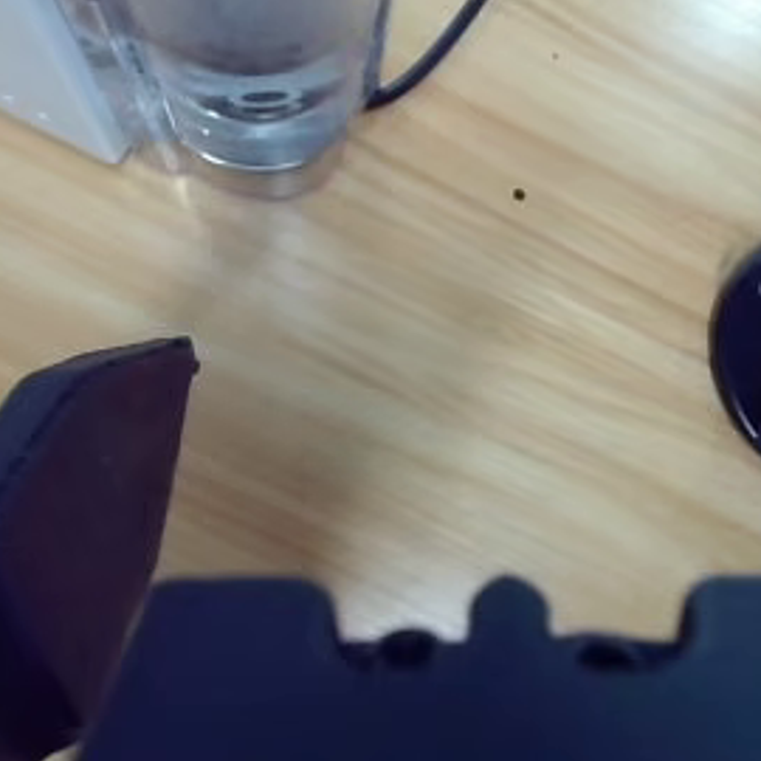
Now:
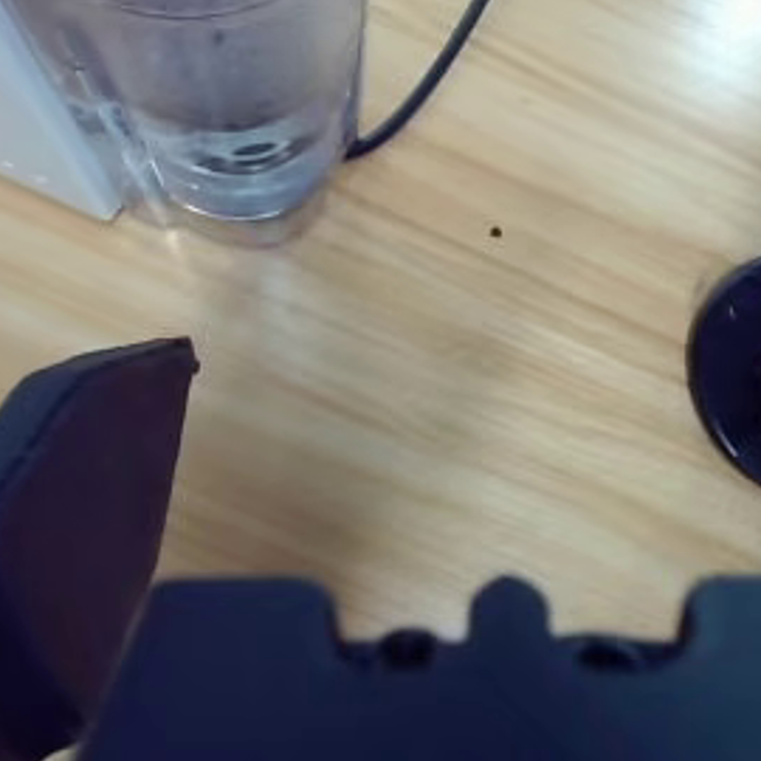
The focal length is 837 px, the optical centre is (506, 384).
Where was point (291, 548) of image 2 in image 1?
[298, 514]
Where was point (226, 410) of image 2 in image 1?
[233, 368]
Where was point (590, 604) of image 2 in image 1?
[601, 583]
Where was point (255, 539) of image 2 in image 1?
[261, 504]
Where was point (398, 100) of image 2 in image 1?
[421, 48]
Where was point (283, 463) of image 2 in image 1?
[291, 426]
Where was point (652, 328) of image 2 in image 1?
[675, 302]
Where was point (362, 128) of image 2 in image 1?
[384, 77]
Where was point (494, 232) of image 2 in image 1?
[517, 194]
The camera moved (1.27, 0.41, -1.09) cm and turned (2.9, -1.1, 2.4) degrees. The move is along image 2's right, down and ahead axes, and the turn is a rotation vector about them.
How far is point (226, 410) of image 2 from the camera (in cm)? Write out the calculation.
Same point in image 1: (233, 368)
Lens distortion: small
With the camera's turn undone = (233, 368) rotated by (-2.9, 1.1, -2.4) degrees = (251, 421)
Parallax in x = 251 − 226 = 25 px
Pixels from centre = 251 − 506 = -255 px
Depth = (focal length × move right − pixels from centre × move ahead) ÷ parallax = (837 × 1.27 − (-255) × (-1.09)) ÷ 25 = (1062.99 − 277.95) ÷ 25 = 785.04 ÷ 25 = 31.4 cm
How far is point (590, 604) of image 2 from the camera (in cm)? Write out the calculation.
Same point in image 1: (601, 583)
Lens distortion: small
With the camera's turn undone = (601, 583) rotated by (-2.9, 1.1, -2.4) degrees = (628, 624)
Parallax in x = 628 − 590 = 38 px
Pixels from centre = 628 − 506 = 122 px
Depth = (focal length × move right − pixels from centre × move ahead) ÷ parallax = (837 × 1.27 − 122 × (-1.09)) ÷ 38 = (1062.99 − (-132.98)) ÷ 38 = 1195.97 ÷ 38 = 31.5 cm
